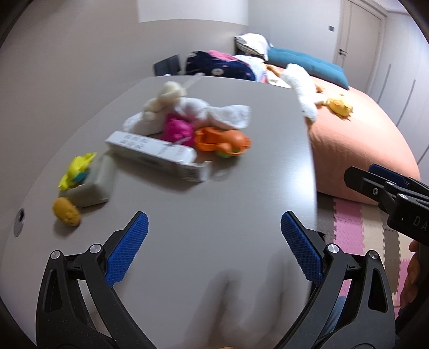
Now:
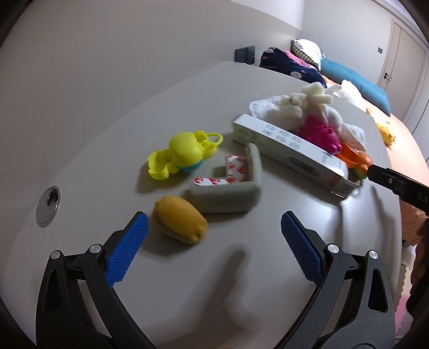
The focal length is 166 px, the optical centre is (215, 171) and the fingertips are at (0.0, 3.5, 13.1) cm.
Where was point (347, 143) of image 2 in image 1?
[211, 127]
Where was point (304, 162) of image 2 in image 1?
[147, 157]
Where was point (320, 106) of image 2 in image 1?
[174, 103]
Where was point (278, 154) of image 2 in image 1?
[133, 157]
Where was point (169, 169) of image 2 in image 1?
[67, 182]
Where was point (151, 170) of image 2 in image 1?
[60, 184]
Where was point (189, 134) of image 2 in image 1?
[75, 157]
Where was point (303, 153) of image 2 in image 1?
[143, 151]
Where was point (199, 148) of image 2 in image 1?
[79, 165]
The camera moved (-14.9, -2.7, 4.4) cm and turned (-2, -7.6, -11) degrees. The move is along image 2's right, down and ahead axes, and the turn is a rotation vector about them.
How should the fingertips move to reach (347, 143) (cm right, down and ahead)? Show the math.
In image 1: (211, 127)
Lens distortion: too large to triangulate
Depth ≈ 17.6 cm
Right of the camera ≈ 18.5 cm
Down from the camera ≈ -3.9 cm
From the fingertips = (right, down, depth) - fingertips = (18.5, -3.9, 17.6) - (0.0, 3.5, 13.1) = (18.5, -7.4, 4.5) cm
Would the fingertips close on that exact spot? no
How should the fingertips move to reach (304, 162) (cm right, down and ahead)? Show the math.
In image 1: (147, 157)
Lens distortion: too large to triangulate
Depth ≈ 15.9 cm
Right of the camera ≈ 9.6 cm
Down from the camera ≈ -1.0 cm
From the fingertips = (right, down, depth) - fingertips = (9.6, -1.0, 15.9) - (0.0, 3.5, 13.1) = (9.6, -4.5, 2.8) cm
Would the fingertips close on that exact spot? no
